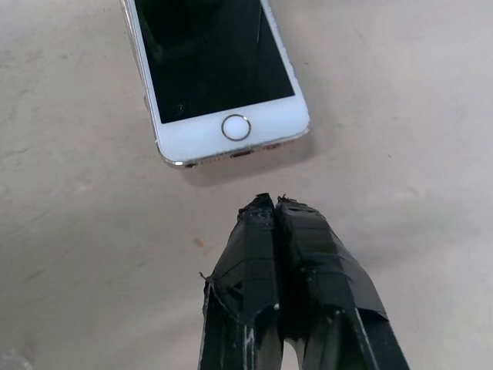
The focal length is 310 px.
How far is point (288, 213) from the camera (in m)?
0.081
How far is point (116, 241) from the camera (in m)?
0.111
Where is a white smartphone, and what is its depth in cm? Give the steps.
Position in the image: (225, 95)
Opposite edges: (145, 87), (285, 51)
Span in pixels = √((285 - 145)² + (87 - 51)²) = 145 px
True span ≈ 5.8 cm
Distance = focal length · true span / span in pixels = 310 · 5.8 / 145 = 12.4 cm
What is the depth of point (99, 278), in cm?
10.7
